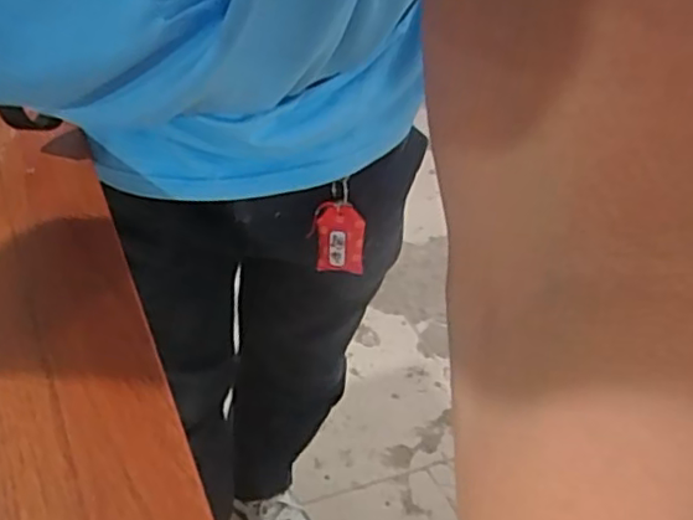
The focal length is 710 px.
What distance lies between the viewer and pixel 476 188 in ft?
0.469

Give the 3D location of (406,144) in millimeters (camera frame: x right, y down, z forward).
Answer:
(57, -111, 692)

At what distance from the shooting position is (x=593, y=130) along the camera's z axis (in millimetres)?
125

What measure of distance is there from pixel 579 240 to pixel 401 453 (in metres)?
1.317

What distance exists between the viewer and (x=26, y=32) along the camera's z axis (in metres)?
0.293

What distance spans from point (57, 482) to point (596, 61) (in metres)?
0.304

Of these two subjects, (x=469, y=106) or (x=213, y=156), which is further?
(x=213, y=156)

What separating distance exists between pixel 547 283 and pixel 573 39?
0.141ft

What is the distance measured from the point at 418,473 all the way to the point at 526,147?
1289 millimetres

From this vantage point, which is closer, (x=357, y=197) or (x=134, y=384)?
(x=134, y=384)

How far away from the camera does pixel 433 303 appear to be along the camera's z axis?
1703mm

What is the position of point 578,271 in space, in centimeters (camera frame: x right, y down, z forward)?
(3.9, 0.2, 12.2)

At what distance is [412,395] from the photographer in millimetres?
1493

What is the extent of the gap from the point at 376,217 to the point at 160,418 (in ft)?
1.252

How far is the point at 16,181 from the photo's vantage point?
20.08 inches

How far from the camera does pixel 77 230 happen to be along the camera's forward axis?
0.474 metres

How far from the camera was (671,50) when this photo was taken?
0.404 ft

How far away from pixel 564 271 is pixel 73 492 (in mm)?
281

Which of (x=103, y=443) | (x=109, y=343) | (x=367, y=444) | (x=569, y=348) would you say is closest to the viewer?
(x=569, y=348)

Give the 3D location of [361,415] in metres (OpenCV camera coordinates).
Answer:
(0.030, 0.314, 1.444)

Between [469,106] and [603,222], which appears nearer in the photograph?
[603,222]

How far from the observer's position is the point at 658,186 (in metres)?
0.119

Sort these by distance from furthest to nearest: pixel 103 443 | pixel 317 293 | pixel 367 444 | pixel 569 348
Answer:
1. pixel 367 444
2. pixel 317 293
3. pixel 103 443
4. pixel 569 348
